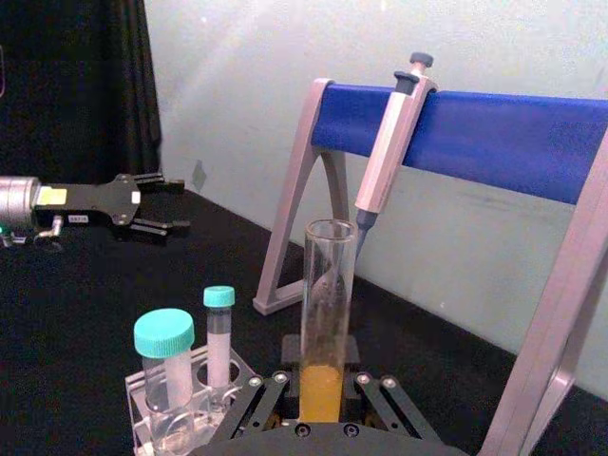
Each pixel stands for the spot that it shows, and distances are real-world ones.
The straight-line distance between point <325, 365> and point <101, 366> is 31.4 centimetres.
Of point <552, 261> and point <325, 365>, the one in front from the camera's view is point <325, 365>.
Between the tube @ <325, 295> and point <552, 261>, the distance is 35.3 centimetres.
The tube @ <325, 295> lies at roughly 12.0 centimetres from the camera.
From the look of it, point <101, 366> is 35.7 centimetres from the camera.
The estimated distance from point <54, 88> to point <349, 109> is 78.5 centimetres.
